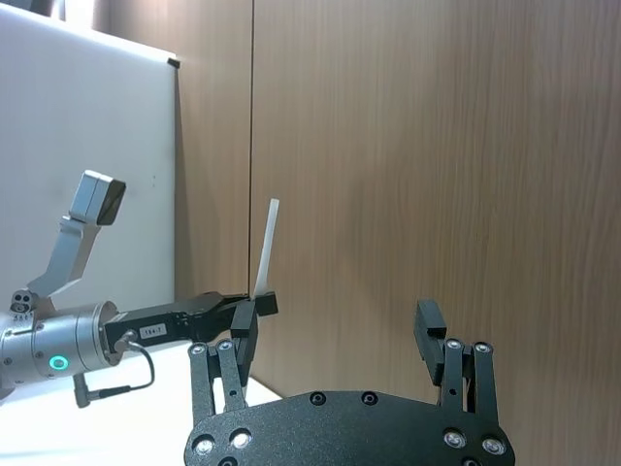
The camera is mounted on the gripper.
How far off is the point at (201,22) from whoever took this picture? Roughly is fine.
Somewhere near 0.81 metres.
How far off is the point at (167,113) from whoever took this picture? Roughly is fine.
Somewhere near 0.91 metres.
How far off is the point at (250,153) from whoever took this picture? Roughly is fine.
Somewhere near 0.68 metres.
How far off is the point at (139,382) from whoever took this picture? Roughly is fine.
Somewhere near 0.67 metres.
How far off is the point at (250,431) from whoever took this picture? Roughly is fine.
Somewhere near 0.11 metres.
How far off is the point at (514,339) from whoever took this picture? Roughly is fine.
Somewhere near 0.35 metres.
